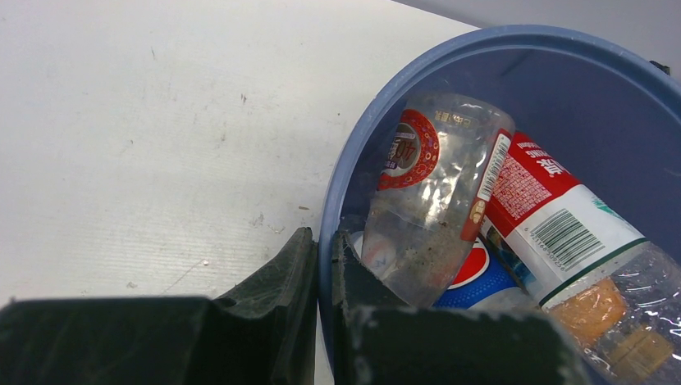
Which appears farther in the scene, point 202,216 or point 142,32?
point 142,32

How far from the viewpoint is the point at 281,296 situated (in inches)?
3.06

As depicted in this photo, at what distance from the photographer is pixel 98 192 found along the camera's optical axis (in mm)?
360

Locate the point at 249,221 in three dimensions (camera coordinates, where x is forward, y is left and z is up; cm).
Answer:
(39.7, 10.3, -3.3)

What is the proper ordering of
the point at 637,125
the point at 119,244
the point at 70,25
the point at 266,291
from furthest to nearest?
the point at 70,25 > the point at 119,244 > the point at 637,125 > the point at 266,291

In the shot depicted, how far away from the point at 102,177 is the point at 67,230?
0.202 feet

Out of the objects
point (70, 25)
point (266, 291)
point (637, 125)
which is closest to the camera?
point (266, 291)

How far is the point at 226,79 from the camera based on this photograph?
435mm

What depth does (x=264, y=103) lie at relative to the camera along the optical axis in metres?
0.442

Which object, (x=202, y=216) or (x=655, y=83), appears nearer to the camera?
(x=655, y=83)

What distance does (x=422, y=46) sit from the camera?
21.50 inches

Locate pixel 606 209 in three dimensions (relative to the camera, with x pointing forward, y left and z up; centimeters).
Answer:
(18.2, -13.7, -0.9)

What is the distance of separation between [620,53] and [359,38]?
376mm

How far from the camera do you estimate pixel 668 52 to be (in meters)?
0.633

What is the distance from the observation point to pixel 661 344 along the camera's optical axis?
161 mm

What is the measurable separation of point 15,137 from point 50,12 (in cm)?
15.3

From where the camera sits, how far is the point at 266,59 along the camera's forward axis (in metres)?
0.460

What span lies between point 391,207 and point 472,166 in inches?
1.66

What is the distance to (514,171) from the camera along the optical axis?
0.199m

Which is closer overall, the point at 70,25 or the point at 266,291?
the point at 266,291

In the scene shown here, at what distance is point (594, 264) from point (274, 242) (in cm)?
30.4

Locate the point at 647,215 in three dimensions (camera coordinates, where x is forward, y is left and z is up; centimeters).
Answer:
(23.4, -20.3, -1.5)

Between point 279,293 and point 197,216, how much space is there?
1.094 feet
